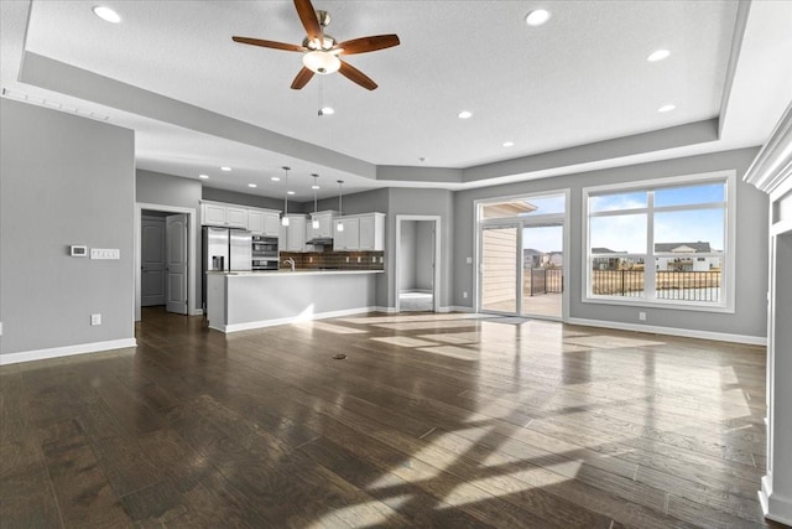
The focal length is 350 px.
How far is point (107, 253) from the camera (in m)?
4.277
